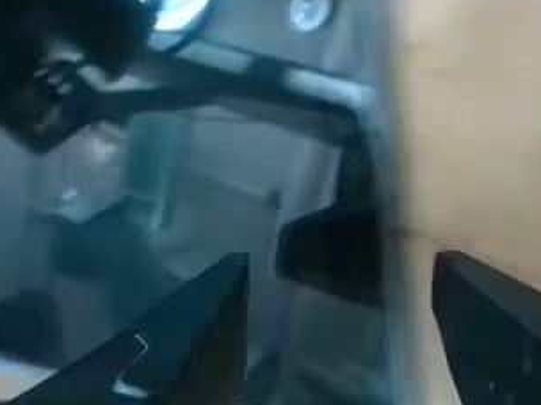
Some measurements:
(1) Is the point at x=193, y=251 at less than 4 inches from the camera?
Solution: no
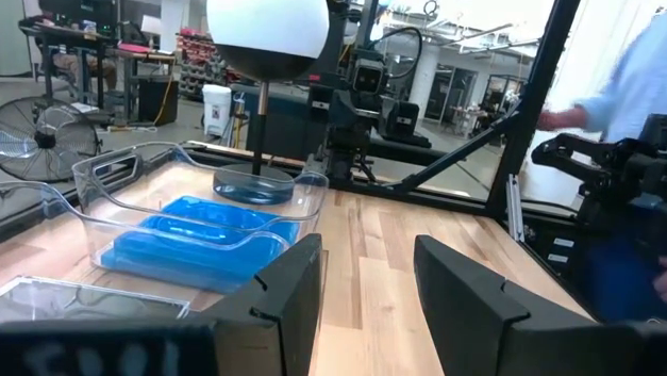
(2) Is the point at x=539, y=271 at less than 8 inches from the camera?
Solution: no
